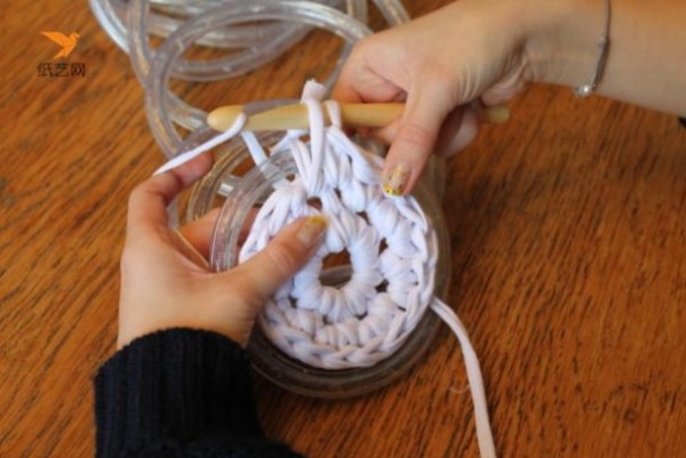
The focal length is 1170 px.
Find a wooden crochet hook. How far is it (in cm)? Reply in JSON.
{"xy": [347, 112], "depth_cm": 60.5}
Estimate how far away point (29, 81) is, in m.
0.720
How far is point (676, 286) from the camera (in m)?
0.643
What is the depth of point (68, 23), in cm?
75.4
